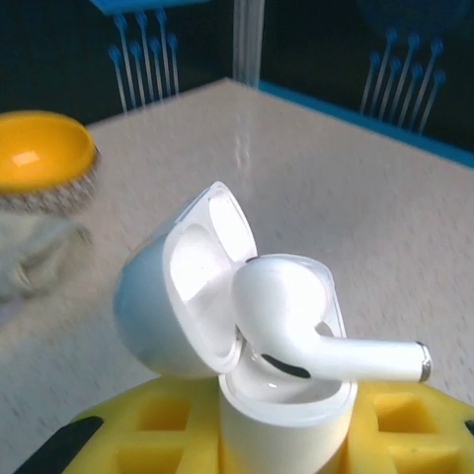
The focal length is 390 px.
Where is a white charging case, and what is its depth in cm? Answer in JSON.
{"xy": [283, 422], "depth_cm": 5.2}
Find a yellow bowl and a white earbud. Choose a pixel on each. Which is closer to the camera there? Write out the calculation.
Yellow bowl: pixel (14, 152), depth ≈ 38.0 cm
White earbud: pixel (281, 300), depth ≈ 5.8 cm
Compare the depths: 5.8 < 38.0
Answer: white earbud
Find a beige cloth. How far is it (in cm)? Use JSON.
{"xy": [16, 256], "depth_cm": 29.2}
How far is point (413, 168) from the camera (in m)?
0.54
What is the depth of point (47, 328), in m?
0.30
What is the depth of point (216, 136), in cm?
56.3
